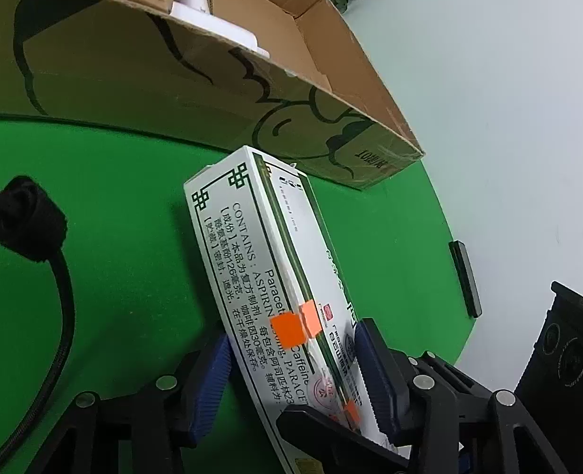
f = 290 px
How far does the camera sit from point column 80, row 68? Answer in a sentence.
The photo places point column 80, row 68 at a depth of 75mm.
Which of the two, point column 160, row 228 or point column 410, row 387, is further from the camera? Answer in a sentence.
Depth comparison of point column 160, row 228 and point column 410, row 387: the farther is point column 160, row 228.
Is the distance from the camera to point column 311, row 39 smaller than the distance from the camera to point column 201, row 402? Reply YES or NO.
NO
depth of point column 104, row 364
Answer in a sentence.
Along the camera's viewing axis, point column 104, row 364 is 82mm out.
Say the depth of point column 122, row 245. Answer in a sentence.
Point column 122, row 245 has a depth from the camera of 105mm.
